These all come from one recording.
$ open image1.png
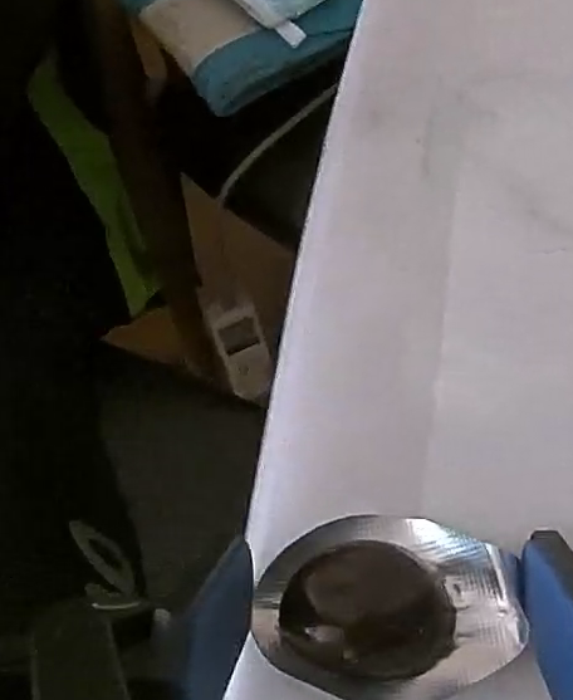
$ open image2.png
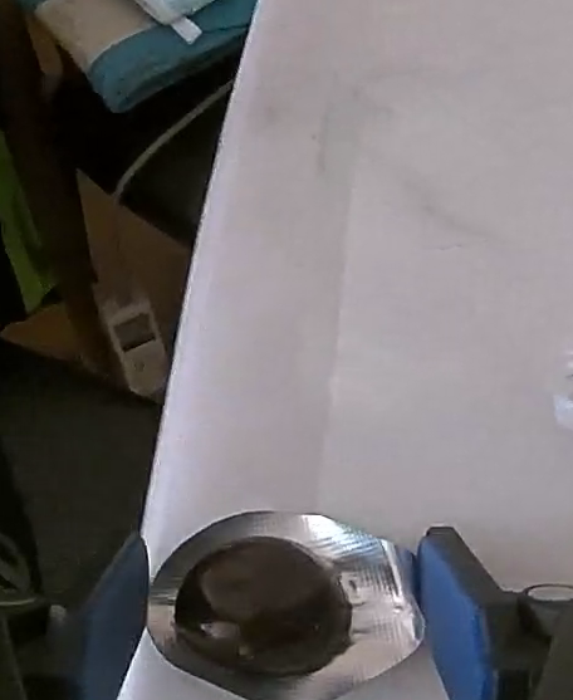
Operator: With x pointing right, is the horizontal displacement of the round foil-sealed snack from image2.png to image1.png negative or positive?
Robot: positive
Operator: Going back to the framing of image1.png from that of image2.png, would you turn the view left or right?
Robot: left
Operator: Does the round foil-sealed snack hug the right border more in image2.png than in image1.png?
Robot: no
